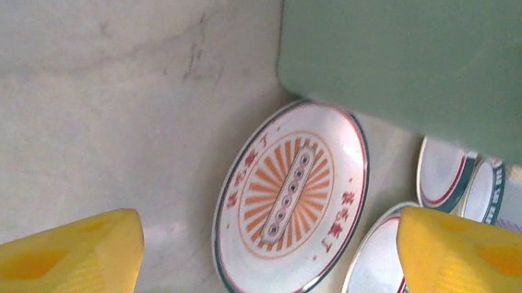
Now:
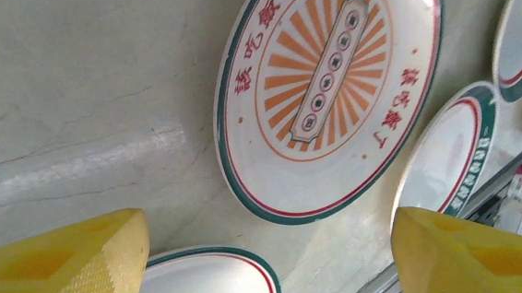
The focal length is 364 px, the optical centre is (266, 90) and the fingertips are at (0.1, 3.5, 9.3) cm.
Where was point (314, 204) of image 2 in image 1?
[277, 292]
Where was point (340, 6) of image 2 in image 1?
[297, 151]
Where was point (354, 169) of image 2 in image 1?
[307, 267]
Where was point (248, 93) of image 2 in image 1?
[234, 207]
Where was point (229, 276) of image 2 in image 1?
out of view
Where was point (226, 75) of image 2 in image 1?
[223, 196]
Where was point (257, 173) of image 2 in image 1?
[236, 265]
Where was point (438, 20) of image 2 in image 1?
[366, 159]
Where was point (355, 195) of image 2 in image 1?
[308, 288]
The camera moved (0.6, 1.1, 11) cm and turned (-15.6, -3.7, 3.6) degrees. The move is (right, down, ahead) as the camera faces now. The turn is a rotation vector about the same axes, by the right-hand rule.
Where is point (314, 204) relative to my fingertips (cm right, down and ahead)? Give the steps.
Match in image 1: (277, 292)
Lens distortion: small, but the parallax is too slight for a reliable depth
Estimated depth ≈ 22.9 cm
Right of the camera = (x - centre x) * depth / focal length = (314 - 266) * 22.9 / 364 = 3.0 cm
Down from the camera = (y - centre y) * depth / focal length = (204 - 90) * 22.9 / 364 = 7.2 cm
From the fingertips = (right, down, depth) - fingertips = (3.0, 7.2, 22.9) - (0.1, 3.5, 9.3) = (2.9, 3.7, 13.6) cm
If I closed now, would that point be between the fingertips? no
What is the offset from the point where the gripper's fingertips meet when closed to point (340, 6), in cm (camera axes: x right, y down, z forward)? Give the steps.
Match in image 1: (297, 151)
Lens distortion: small
Without the rotation = (297, 151) rotated by (15.6, 3.7, -3.6) degrees = (321, 48)
Parallax in y = 48 - 6 = 42 px
Pixels from centre = 48 - 90 = -42 px
Depth = (focal length * move down - pixels from centre * move ahead) / parallax = (364 * 1.1 - (-42) * 11) / 42 = (400.4 - (-462)) / 42 = 862.4 / 42 = 20.5 cm
Right of the camera = (x - centre x) * depth / focal length = (340 - 266) * 20.5 / 364 = 4.2 cm
Down from the camera = (y - centre y) * depth / focal length = (6 - 90) * 20.5 / 364 = -4.7 cm
From the fingertips = (right, down, depth) - fingertips = (4.2, -4.7, 20.5) - (0.1, 3.5, 9.3) = (4.1, -8.2, 11.2) cm
If I closed now, would that point be between the fingertips? no
